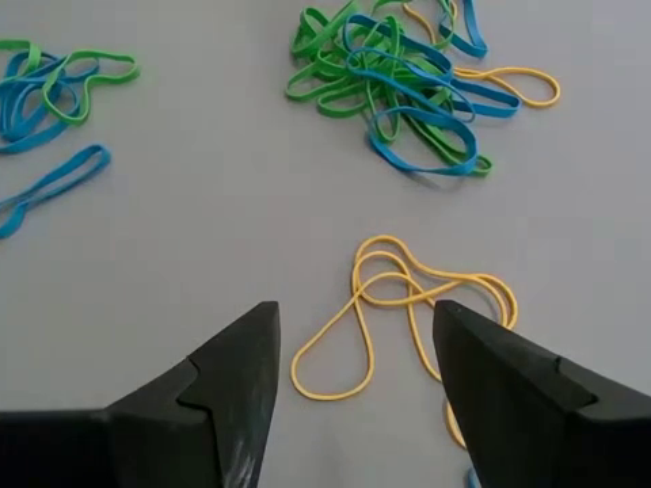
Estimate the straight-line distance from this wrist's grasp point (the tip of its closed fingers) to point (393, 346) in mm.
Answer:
110

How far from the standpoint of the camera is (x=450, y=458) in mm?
191

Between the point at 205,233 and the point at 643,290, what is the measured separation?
230mm

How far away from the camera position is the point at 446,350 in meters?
0.097

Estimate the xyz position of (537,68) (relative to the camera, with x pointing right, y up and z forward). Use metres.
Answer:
(0.140, 0.116, 0.293)

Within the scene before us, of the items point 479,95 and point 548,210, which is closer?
point 548,210

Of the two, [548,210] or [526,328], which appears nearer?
[526,328]

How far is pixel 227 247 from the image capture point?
0.235 m

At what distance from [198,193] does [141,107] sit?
0.257 feet

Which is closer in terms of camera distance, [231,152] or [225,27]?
[231,152]

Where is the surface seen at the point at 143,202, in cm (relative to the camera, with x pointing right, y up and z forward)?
(-10.4, 2.3, 24.7)

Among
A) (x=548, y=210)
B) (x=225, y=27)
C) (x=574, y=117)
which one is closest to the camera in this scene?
(x=548, y=210)

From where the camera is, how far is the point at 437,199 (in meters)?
0.248

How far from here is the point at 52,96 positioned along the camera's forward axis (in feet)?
0.900

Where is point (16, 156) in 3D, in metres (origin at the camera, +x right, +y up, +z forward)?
(-0.187, 0.053, 0.260)

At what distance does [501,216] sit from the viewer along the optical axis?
0.800ft

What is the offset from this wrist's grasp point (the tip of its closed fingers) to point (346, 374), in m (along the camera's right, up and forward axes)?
(0.001, -0.042, 0.097)

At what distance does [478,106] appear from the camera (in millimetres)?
264

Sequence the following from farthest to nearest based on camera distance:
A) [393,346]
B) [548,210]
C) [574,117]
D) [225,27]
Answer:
[225,27]
[574,117]
[548,210]
[393,346]

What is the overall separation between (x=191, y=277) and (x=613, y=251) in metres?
0.223

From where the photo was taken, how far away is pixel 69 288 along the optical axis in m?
0.224

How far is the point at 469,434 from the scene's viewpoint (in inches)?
3.41

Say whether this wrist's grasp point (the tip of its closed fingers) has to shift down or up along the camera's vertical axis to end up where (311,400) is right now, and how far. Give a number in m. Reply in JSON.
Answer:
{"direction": "down", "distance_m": 0.053}

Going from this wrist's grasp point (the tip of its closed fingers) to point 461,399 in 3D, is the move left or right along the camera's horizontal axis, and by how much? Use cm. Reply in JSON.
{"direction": "right", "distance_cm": 1.9}

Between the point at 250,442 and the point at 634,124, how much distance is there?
302 millimetres

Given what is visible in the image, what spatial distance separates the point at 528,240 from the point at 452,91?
98 millimetres
